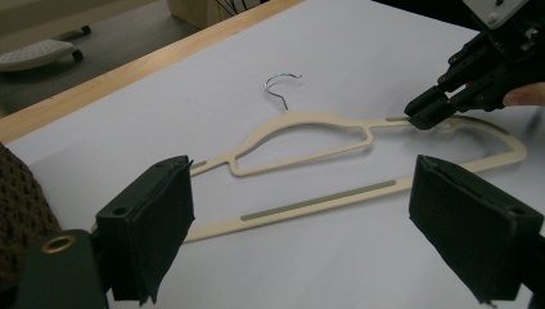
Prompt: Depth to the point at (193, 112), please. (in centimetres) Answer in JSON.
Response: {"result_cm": 35.4}

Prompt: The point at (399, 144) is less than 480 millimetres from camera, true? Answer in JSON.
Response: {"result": true}

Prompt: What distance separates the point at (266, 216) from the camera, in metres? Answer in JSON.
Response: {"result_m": 0.253}

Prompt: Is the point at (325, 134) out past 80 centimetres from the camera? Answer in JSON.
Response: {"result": false}

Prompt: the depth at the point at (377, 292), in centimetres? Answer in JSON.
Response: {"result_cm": 21.1}

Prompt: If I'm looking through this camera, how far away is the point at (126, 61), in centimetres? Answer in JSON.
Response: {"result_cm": 157.5}

